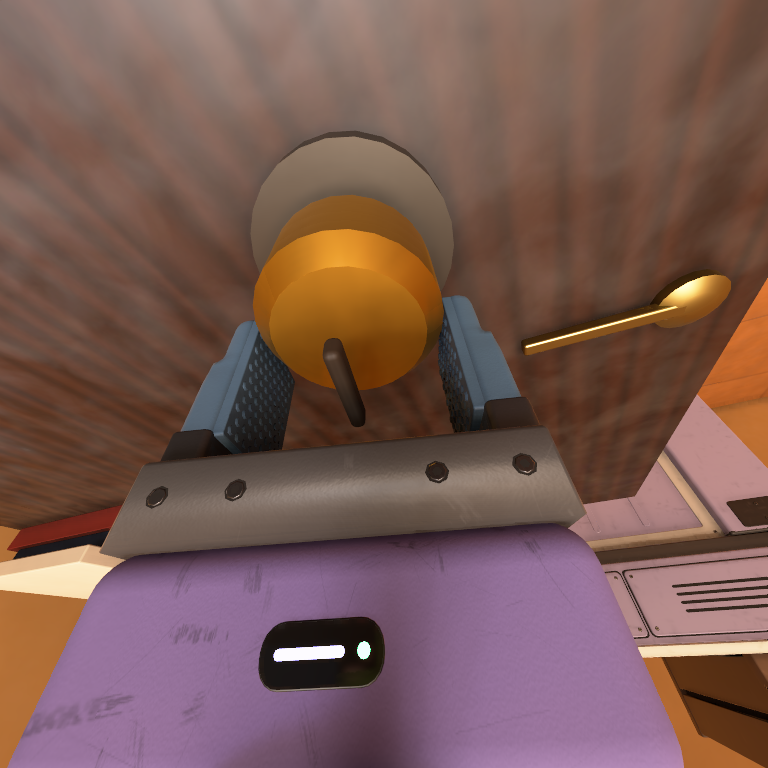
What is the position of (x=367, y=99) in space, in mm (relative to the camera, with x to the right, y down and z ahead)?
(-6, -105, 111)

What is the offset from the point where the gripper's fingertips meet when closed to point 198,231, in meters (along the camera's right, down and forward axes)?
(-0.077, -0.055, 0.013)

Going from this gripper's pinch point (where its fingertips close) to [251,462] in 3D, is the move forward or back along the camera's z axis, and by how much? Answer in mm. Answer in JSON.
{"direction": "back", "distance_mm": 61}

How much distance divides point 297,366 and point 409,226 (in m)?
0.065

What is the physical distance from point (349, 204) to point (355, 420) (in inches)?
2.79

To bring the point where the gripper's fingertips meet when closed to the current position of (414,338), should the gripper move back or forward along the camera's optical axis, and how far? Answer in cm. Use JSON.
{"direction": "back", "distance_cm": 2.4}

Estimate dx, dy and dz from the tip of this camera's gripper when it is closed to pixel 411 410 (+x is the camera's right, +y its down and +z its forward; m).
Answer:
(0.034, 0.039, 0.124)

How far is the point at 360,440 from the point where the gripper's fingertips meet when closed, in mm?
172

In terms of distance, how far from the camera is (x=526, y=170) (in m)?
0.129

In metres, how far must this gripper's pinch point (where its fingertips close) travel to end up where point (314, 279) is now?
0.045

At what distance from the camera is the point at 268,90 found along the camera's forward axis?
108mm

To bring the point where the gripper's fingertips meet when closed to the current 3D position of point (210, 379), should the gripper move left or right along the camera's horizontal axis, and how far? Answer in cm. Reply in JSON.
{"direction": "left", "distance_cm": 4.5}

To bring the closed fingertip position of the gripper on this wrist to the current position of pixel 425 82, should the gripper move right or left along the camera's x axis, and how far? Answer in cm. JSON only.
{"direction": "right", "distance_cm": 2.6}

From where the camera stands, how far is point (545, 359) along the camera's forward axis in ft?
0.704

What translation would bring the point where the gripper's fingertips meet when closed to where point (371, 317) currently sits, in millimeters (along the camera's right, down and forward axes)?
(7, -5, -31)

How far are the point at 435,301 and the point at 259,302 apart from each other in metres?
0.058

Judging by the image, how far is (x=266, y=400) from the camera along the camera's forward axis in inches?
4.39

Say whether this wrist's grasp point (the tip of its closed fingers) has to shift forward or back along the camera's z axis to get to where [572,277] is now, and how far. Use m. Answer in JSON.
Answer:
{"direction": "forward", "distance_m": 0.038}

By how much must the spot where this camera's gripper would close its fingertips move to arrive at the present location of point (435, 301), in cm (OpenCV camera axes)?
(2.8, -1.1, -2.9)

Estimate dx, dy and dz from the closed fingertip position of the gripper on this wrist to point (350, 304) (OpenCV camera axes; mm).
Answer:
(0, -8, -35)
